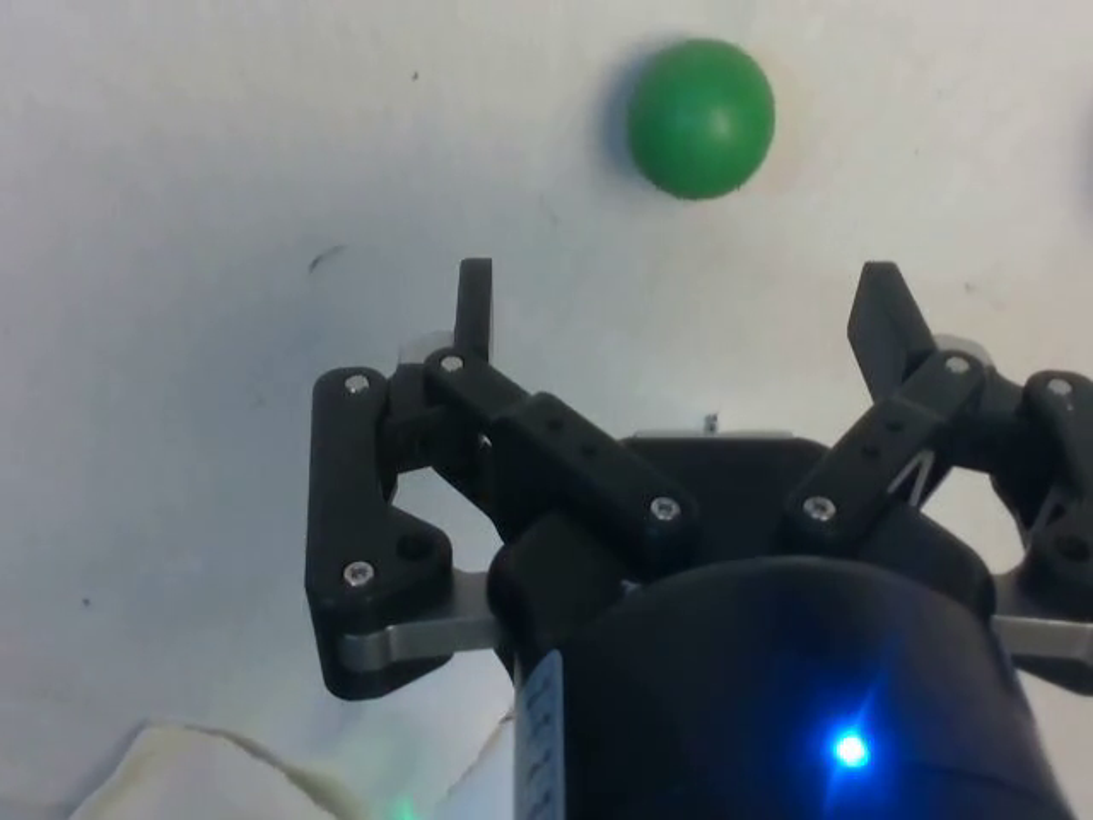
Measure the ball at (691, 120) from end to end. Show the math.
Real size: about 4.3 cm
Edge pixels: (646, 180), (743, 53)
Size in pixels = sqrt((743 - 646)^2 + (180 - 53)^2) = 160 px
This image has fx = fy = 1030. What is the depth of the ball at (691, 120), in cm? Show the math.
Depth = focal length * real size / size in pixels = 1030 * 4.3 / 160 = 27.7 cm
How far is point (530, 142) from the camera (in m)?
0.330
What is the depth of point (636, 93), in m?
0.300
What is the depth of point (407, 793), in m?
0.564
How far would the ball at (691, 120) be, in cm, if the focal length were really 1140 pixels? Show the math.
Depth = focal length * real size / size in pixels = 1140 * 4.3 / 160 = 30.6 cm
